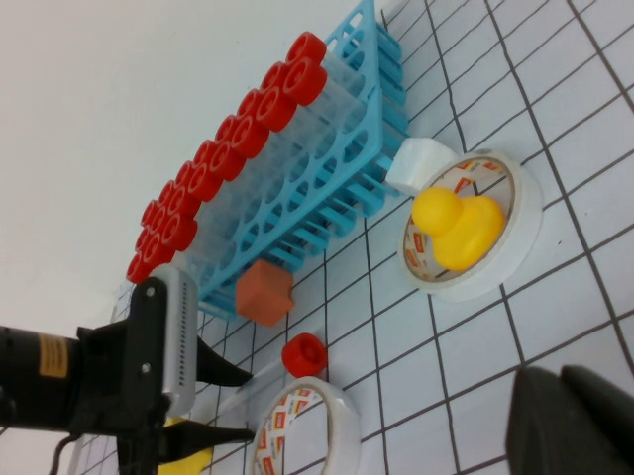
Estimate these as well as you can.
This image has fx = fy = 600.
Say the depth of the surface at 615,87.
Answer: 31.0 cm
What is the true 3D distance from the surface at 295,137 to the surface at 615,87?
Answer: 20.4 cm
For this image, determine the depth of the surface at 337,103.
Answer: 40.8 cm
